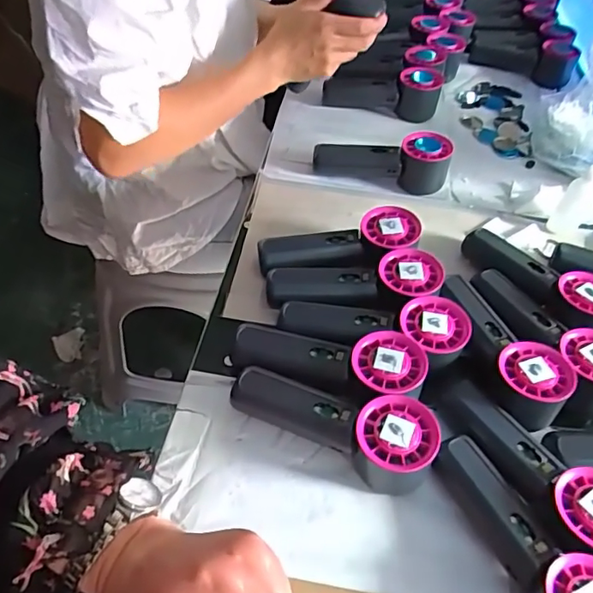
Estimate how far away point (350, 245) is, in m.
0.483
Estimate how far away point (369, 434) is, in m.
0.374
